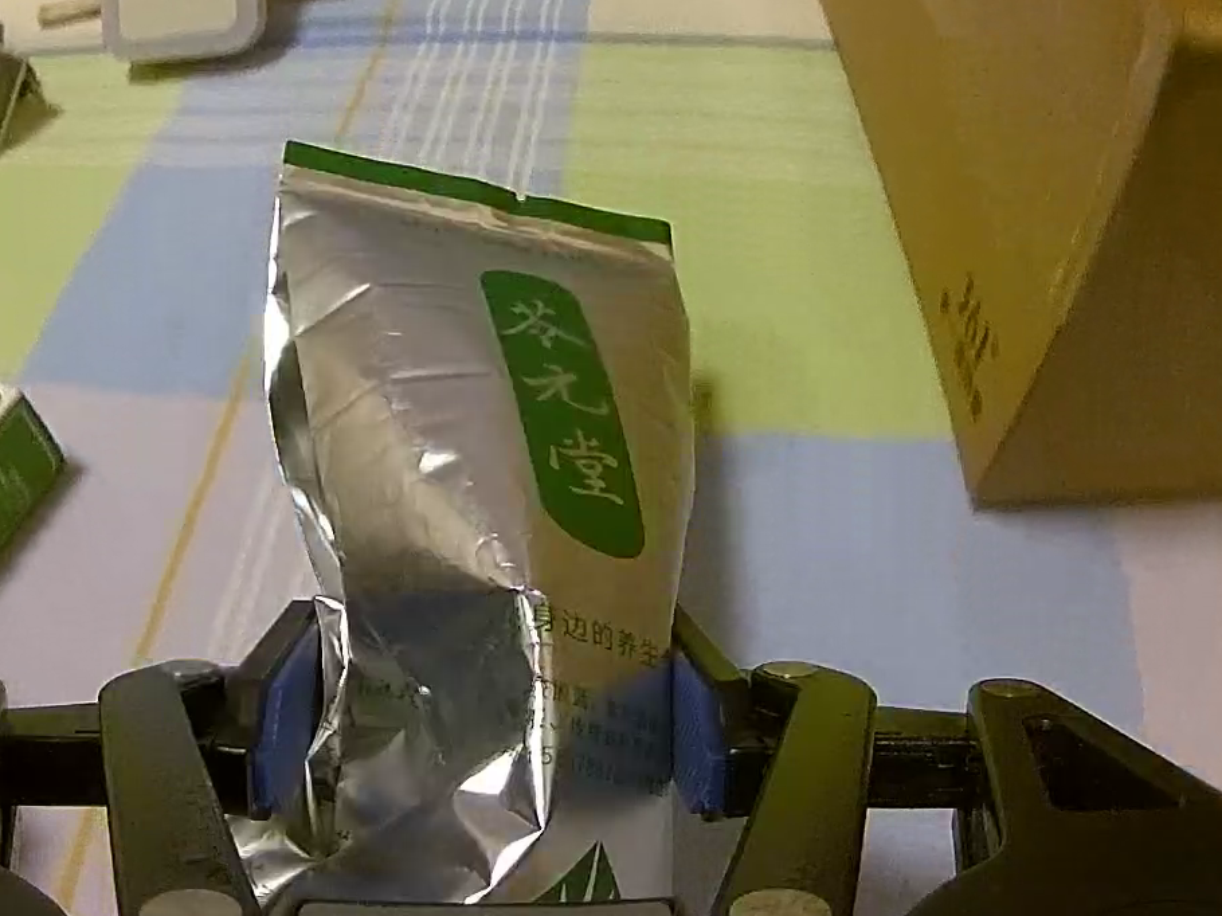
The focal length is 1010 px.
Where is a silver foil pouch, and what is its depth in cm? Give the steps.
Position in the image: (474, 355)
Edges: (301, 520), (682, 537)
Apparent span = √((682 - 301)² + (537 - 520)²) = 381 px
True span ≈ 5.0 cm
Distance from the camera = focal length · true span / apparent span = 1010 · 5.0 / 381 = 13.3 cm
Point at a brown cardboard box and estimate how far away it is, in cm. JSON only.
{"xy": [1206, 87], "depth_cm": 12.0}
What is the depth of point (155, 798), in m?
0.072
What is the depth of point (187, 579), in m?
0.223
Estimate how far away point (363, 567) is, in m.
0.125
